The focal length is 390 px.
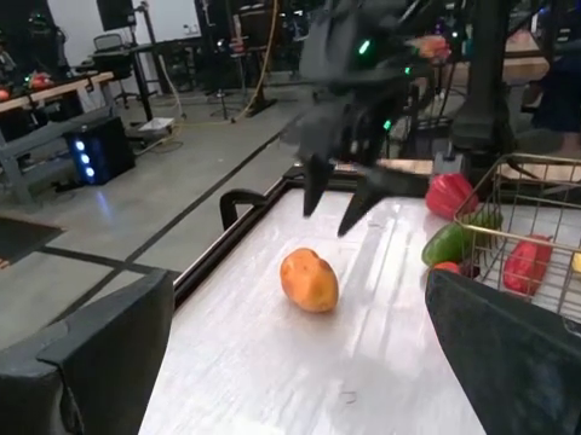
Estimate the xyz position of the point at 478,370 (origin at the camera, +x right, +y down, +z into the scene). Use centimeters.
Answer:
(4.1, 3.3, 8.8)

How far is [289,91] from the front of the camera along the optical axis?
16.367 ft

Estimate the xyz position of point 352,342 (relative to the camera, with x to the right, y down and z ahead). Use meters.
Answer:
(0.070, 0.143, 0.451)

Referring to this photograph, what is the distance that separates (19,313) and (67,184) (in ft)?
5.45

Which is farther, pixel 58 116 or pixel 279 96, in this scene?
pixel 279 96

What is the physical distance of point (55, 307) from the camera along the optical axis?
1.80 m

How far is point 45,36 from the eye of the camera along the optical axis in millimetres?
3032

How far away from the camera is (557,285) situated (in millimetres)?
479

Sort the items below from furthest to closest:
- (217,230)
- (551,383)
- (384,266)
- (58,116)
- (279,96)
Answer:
(279,96) > (58,116) > (217,230) > (384,266) > (551,383)

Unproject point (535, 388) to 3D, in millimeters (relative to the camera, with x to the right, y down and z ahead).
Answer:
(44, 31, 72)

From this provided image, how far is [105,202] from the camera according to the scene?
110.89 inches

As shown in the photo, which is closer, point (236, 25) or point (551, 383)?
point (551, 383)

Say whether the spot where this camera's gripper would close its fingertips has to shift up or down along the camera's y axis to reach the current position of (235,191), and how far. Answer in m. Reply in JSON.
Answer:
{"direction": "up", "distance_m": 0.070}

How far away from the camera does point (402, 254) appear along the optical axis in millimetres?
588

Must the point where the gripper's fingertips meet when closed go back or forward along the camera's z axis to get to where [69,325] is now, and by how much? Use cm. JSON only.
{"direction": "back", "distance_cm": 4.0}

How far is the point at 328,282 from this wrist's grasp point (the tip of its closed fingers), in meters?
0.38

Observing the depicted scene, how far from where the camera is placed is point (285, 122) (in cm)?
401.4

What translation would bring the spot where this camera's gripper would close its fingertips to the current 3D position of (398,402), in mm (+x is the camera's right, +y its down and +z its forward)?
(100, 158, 269)

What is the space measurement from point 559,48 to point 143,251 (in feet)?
7.61

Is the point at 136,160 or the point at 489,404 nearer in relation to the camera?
the point at 489,404

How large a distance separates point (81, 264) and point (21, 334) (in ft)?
1.75

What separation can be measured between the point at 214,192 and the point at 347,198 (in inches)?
81.64

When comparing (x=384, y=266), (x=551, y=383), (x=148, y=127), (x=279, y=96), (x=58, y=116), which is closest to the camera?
(x=551, y=383)

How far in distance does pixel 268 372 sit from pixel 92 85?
339.5 centimetres

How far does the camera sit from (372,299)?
0.51 m

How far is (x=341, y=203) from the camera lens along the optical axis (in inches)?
29.31

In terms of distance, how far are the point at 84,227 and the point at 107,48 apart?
1938 mm
